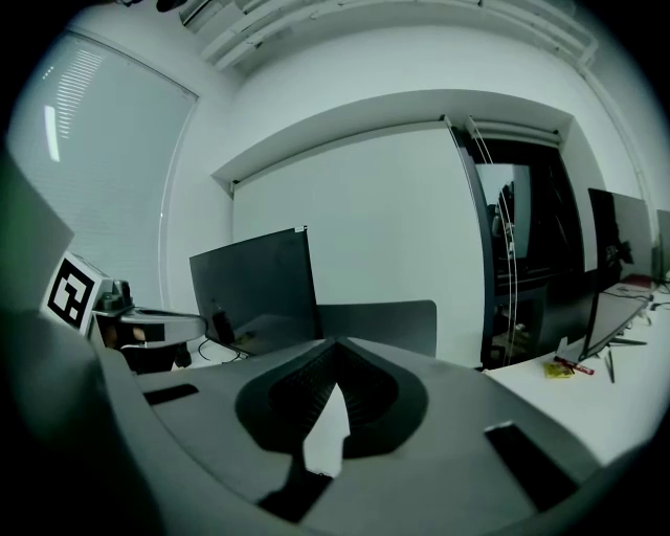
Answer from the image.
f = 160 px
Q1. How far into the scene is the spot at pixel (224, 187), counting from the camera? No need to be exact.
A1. roughly 35 in

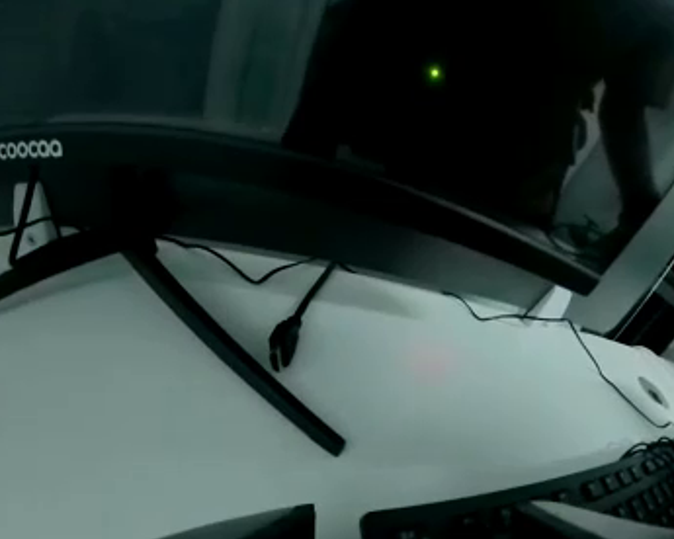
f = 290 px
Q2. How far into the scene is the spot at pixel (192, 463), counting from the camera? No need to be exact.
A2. roughly 4 in

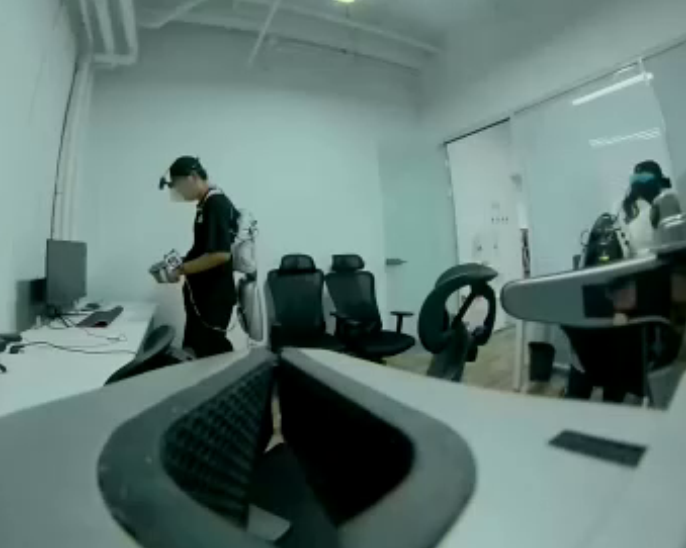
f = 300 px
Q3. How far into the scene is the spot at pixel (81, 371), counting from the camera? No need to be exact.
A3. roughly 32 in

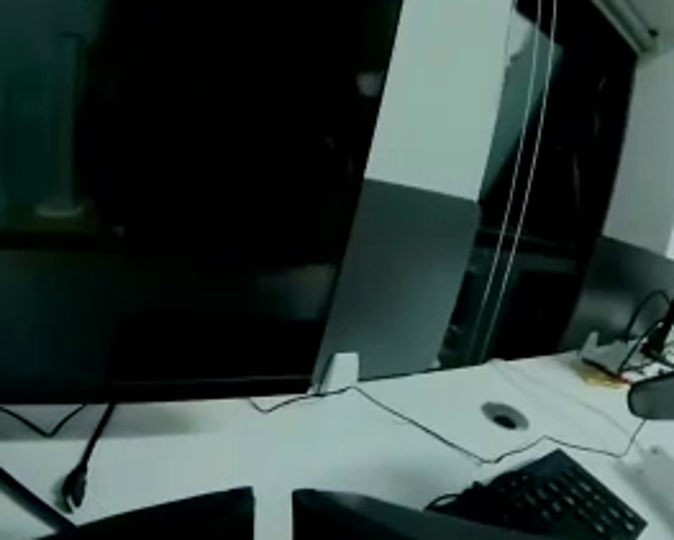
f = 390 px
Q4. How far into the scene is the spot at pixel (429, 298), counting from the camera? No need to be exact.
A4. roughly 19 in

